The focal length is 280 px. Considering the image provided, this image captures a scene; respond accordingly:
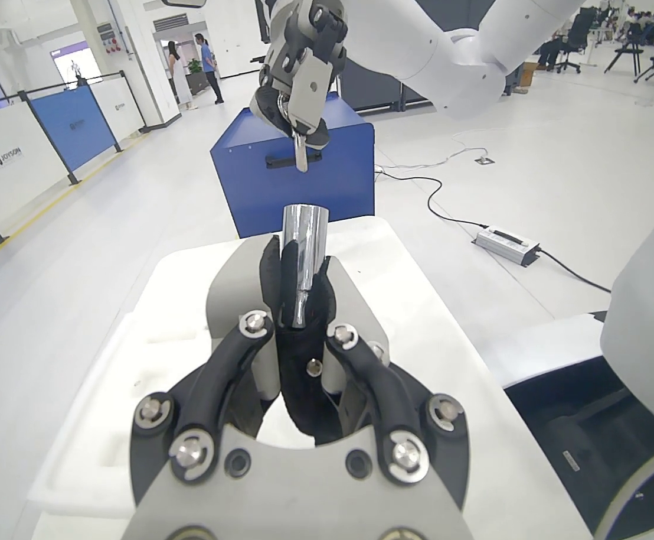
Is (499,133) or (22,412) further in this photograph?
(499,133)

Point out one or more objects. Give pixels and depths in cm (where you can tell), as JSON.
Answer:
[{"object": "lock", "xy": [303, 260], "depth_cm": 11.3}, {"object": "key", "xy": [301, 155]}]

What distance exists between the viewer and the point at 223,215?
2.152 metres

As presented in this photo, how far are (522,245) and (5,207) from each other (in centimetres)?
433.2

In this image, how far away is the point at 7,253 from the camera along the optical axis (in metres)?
2.083

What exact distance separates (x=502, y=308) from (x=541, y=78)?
560.6 centimetres

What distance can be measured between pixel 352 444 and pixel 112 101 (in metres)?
6.238

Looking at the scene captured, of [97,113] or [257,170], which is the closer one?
[257,170]

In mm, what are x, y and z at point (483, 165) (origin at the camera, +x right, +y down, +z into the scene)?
(1274, -852, 2351)

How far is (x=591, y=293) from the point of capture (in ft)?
4.135

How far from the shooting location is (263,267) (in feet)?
0.333

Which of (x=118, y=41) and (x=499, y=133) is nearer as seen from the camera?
(x=499, y=133)

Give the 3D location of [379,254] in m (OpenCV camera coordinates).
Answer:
(0.112, -0.033, 0.623)

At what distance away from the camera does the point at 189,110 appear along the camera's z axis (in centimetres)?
627.0

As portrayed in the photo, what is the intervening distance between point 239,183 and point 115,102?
5657 mm

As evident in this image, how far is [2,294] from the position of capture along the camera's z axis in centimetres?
163.7

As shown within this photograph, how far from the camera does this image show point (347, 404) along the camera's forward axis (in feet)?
0.278

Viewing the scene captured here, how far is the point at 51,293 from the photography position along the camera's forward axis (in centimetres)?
159.5
